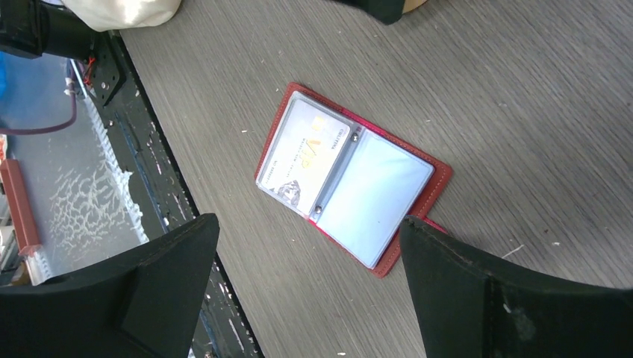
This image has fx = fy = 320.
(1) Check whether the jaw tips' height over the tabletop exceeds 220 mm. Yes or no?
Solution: No
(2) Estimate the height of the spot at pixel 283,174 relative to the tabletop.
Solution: About 18 mm
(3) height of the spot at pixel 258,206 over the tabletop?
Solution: About 0 mm
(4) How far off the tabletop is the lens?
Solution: About 247 mm
